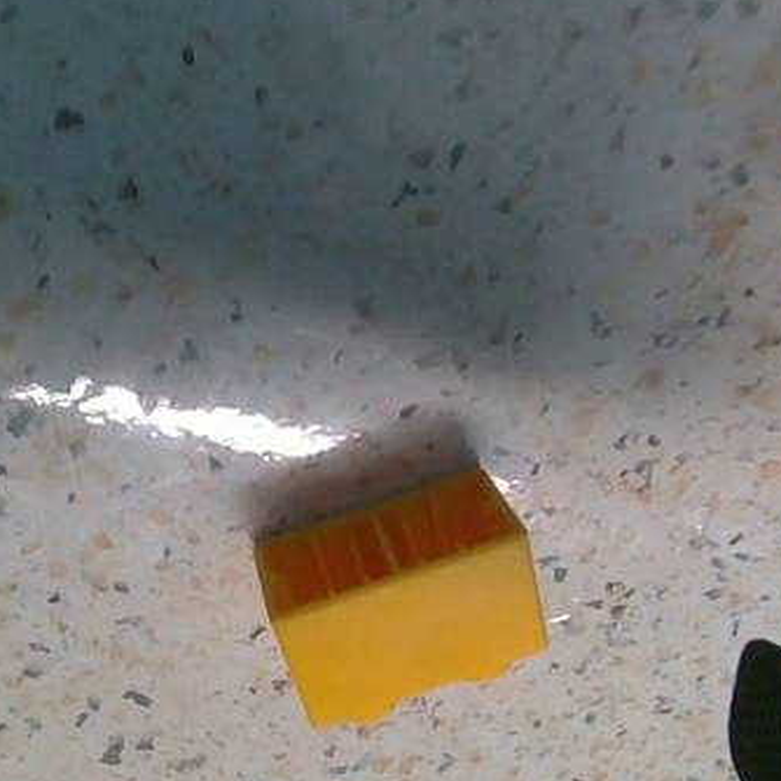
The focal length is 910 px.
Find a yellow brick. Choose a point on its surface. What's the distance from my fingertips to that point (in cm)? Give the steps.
Where the fingertips would meet: pixel (302, 693), depth ~ 9.3 cm
Yellow brick: pixel (408, 595), depth ~ 10.9 cm
Ahead = object depth - fingertip depth = 10.9 - 9.3 = 1.6 cm
Right of the fingertips ~ 1.3 cm
Down from the fingertips ~ -0.6 cm
Total distance = sqrt(ahead**2 + right**2 + down**2) = sqrt(1.6**2 + 1.3**2 + (-0.6)**2) = 2.1 cm
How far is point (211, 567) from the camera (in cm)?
11.8
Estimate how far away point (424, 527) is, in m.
0.112
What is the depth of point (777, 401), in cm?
12.2
